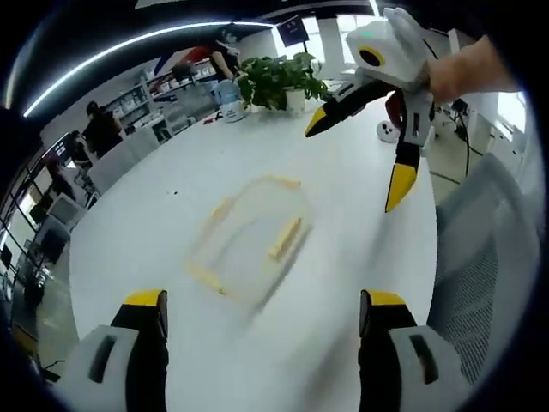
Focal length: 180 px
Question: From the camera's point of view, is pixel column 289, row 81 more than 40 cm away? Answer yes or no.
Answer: yes

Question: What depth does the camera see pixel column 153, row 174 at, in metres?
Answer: 0.578

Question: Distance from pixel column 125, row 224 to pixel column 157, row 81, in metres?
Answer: 5.140

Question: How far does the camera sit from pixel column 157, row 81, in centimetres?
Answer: 324.1

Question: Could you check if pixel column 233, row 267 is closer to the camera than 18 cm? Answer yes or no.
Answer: no

